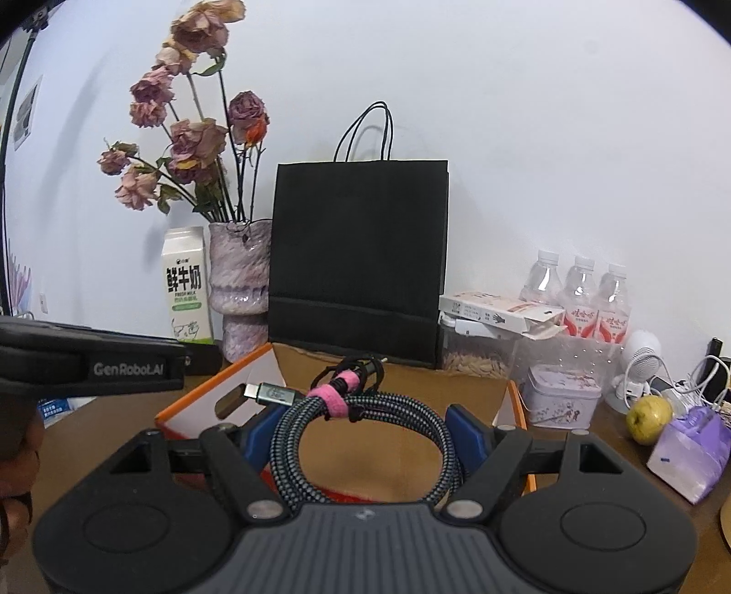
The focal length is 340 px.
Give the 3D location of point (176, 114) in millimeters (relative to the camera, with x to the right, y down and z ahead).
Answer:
(-433, -488, 566)

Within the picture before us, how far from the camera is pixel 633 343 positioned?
41.5 centimetres

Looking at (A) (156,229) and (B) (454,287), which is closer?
(B) (454,287)

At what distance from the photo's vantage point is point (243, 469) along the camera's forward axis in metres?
0.069

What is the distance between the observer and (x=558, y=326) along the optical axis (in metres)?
0.390

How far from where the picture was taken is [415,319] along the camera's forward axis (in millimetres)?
441

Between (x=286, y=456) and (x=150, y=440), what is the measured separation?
0.161ft

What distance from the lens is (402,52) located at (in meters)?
0.429

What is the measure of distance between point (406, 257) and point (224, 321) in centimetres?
33.3

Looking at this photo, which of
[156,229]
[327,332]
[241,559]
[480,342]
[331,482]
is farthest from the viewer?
[156,229]

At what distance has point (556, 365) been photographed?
0.454 m

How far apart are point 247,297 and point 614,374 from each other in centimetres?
60.8

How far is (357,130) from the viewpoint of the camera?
1.632 ft

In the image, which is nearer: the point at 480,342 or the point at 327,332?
the point at 480,342

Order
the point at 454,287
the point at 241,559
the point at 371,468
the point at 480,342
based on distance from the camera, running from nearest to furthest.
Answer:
1. the point at 241,559
2. the point at 371,468
3. the point at 480,342
4. the point at 454,287

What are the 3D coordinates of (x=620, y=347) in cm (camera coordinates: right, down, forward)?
(39.9, 2.9, 42.6)

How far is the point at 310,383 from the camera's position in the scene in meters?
0.469

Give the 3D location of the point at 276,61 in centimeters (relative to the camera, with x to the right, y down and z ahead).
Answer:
(-17.4, -51.6, 48.5)

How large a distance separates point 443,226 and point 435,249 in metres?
0.030

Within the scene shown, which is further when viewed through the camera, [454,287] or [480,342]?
[454,287]

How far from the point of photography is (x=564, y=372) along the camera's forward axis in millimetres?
431

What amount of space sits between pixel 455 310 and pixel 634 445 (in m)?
0.332

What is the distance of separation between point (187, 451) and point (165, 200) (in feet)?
1.685
